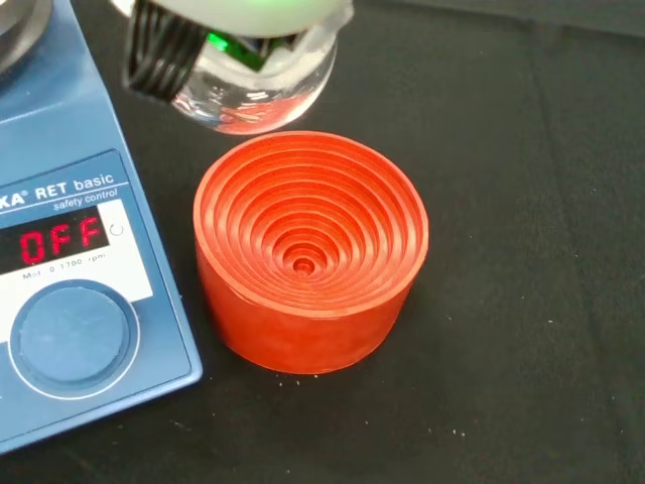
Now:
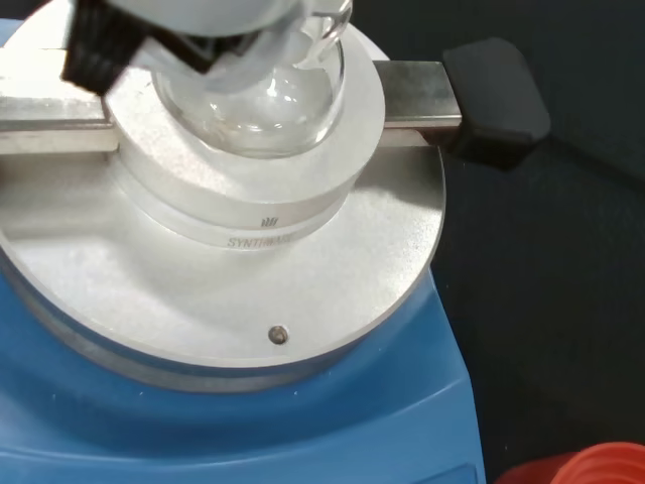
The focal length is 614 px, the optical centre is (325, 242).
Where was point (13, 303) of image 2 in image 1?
out of view
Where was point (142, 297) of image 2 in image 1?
out of view
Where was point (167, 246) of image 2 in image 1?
out of view
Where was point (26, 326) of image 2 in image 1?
out of view
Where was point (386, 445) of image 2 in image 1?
[23, 142]
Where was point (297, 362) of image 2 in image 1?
out of view
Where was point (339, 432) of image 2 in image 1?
out of view
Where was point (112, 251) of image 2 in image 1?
out of view
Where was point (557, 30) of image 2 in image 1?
out of view
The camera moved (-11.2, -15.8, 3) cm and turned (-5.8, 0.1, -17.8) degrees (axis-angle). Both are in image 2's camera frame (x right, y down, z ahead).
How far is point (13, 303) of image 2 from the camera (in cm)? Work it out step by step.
Match in image 1: out of view, so can't triangulate
Depth ≈ 18.2 cm
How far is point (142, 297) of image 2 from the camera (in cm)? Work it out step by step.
Match in image 1: out of view, so can't triangulate
Depth ≈ 16.2 cm
